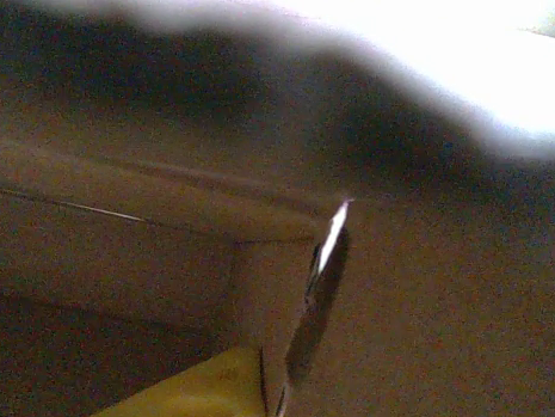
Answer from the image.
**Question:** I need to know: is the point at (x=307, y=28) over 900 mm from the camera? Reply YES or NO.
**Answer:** NO

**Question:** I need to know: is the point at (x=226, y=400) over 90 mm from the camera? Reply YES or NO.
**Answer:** NO

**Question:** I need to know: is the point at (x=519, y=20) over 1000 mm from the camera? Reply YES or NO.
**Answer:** NO

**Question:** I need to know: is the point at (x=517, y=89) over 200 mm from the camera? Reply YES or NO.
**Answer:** YES

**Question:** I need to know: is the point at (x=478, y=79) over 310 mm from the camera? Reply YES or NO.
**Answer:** YES

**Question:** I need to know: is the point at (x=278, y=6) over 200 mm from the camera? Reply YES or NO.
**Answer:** YES

